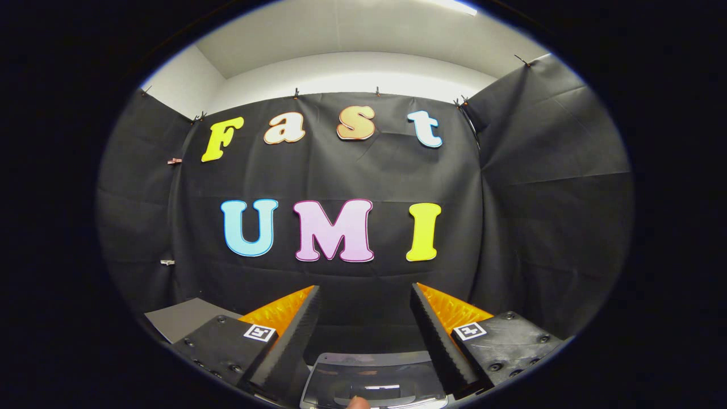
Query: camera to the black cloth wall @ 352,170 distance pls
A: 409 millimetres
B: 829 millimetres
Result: B
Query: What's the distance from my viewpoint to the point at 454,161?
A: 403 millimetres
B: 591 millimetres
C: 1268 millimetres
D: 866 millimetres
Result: D
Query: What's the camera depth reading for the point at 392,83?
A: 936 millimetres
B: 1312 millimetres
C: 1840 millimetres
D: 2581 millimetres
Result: A
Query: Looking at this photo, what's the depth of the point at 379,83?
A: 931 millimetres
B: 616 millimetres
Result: A
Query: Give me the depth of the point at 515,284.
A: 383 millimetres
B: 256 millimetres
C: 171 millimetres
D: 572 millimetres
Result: D
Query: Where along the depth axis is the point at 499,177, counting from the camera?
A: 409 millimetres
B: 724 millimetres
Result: B
